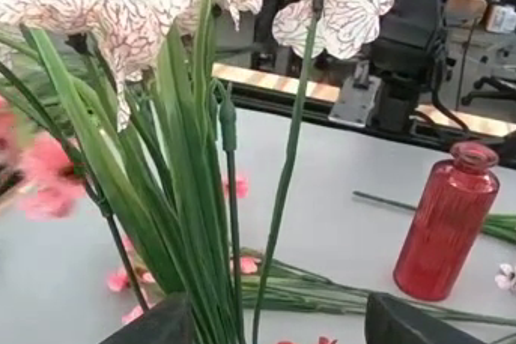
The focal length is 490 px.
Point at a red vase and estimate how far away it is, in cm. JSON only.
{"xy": [462, 185], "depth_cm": 36.7}
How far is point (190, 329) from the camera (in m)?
0.098
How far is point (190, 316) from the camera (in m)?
0.098
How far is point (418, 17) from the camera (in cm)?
56.8
